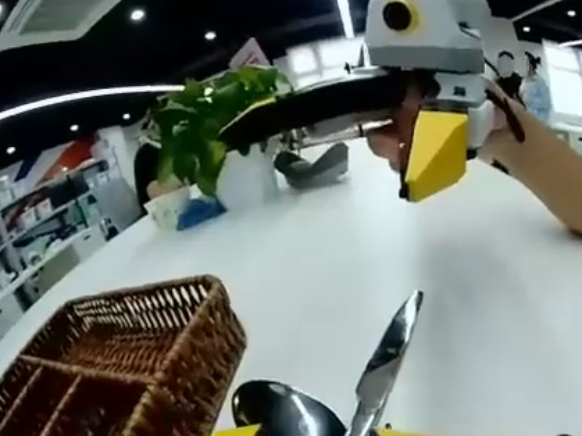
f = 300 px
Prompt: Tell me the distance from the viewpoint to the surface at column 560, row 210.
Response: Roughly 202mm

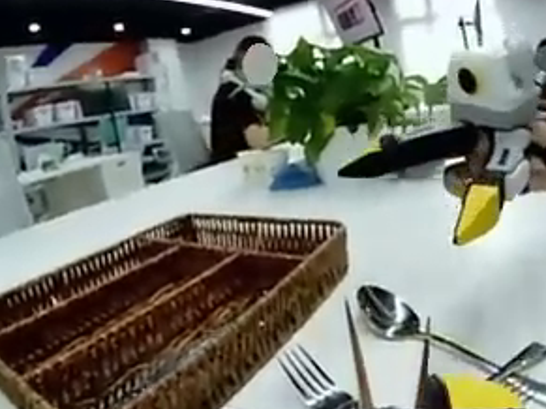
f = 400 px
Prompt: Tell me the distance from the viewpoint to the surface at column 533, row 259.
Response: Roughly 367mm

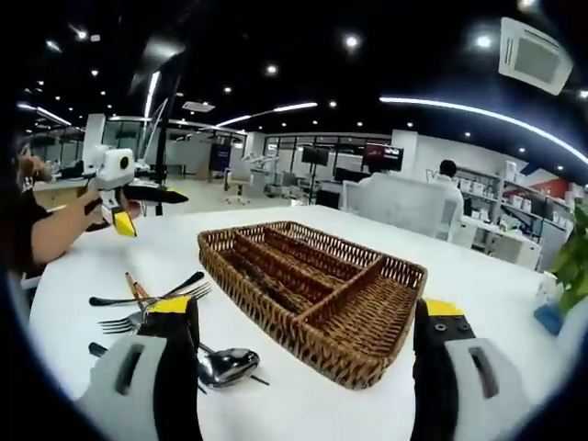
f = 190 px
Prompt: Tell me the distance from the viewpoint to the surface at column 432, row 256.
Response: Roughly 520mm

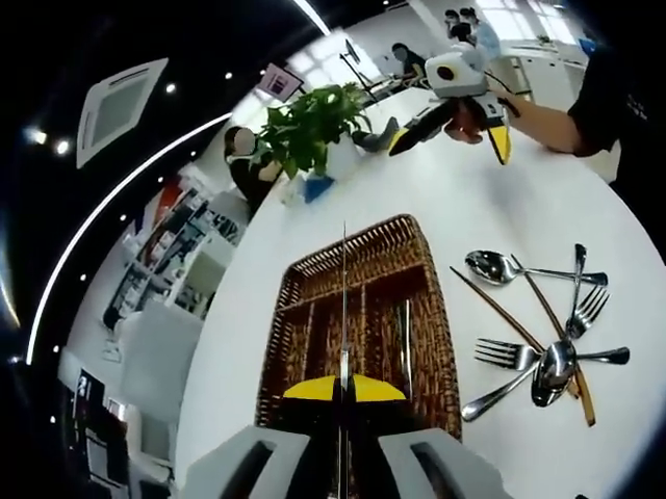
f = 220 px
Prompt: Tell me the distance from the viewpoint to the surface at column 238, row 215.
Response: Roughly 1500mm

